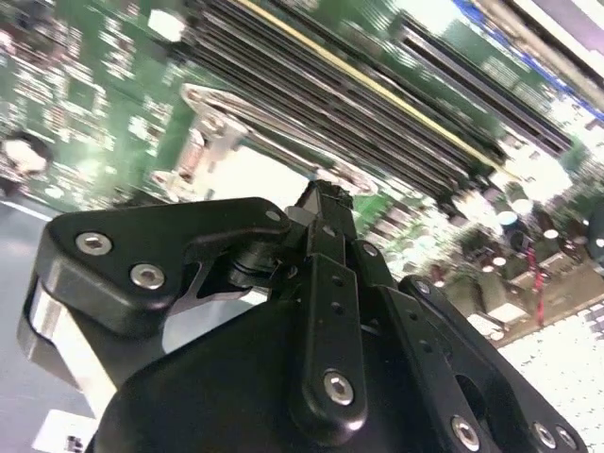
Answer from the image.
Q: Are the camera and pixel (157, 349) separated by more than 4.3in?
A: no
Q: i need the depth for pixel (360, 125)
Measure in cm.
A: Roughly 16.6cm from the viewpoint.
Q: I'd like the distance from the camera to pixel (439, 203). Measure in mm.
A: 183mm or so.
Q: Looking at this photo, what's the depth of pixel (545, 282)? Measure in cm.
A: The depth is 20.5cm.
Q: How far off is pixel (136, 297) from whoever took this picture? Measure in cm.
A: 6.5cm or so.
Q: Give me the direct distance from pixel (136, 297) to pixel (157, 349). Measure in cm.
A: That's roughly 1.2cm.
